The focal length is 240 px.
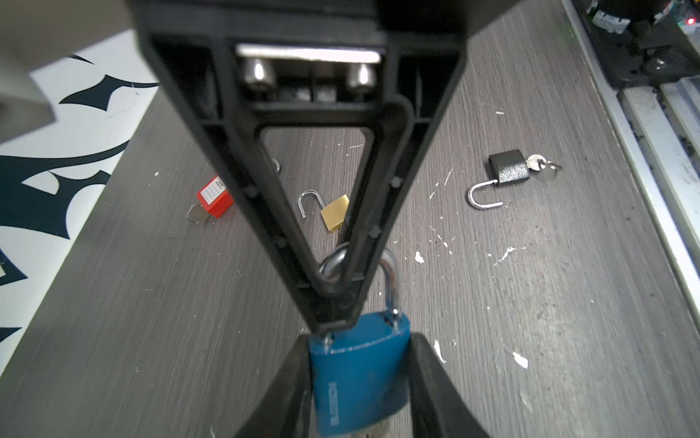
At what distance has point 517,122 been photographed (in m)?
0.275

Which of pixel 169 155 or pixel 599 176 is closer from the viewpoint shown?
pixel 599 176

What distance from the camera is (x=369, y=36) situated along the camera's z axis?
5.0 centimetres

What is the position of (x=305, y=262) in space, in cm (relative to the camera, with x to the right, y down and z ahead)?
(-1.5, 1.4, 6.9)

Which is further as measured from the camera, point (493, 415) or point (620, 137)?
point (620, 137)

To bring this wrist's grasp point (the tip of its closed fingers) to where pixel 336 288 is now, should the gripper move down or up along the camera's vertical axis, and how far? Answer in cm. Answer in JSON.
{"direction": "up", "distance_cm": 2.9}

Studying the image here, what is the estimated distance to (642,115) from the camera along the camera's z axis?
24.2 cm

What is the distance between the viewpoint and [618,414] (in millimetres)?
168

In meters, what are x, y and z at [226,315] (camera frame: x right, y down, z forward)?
(-0.144, 0.109, 0.267)

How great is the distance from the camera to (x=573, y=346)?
0.188m

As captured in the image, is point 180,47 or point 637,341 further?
point 637,341

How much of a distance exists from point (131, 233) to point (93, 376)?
16.7 centimetres

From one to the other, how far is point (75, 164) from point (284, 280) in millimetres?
583

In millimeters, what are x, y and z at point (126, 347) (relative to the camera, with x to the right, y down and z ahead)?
(-268, 149, 281)

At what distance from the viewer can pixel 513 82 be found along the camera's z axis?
0.977ft

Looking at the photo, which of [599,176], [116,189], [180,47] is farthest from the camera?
[116,189]

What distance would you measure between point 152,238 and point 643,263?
539 mm

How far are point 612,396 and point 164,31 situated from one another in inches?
11.49

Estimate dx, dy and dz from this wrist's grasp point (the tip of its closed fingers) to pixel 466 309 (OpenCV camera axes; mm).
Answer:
(95, 31, 121)

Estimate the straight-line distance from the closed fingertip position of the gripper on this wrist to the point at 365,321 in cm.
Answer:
1.4

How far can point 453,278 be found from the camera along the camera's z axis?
0.745 ft

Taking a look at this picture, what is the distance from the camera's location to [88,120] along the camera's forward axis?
43.3cm

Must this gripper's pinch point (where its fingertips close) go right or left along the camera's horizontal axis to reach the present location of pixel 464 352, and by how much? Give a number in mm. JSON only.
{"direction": "right", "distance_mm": 88}

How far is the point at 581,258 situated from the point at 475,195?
9.8 centimetres

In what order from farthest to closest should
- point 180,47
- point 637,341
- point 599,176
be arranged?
point 599,176, point 637,341, point 180,47

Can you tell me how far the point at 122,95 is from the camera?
0.485 m

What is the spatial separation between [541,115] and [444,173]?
0.122m
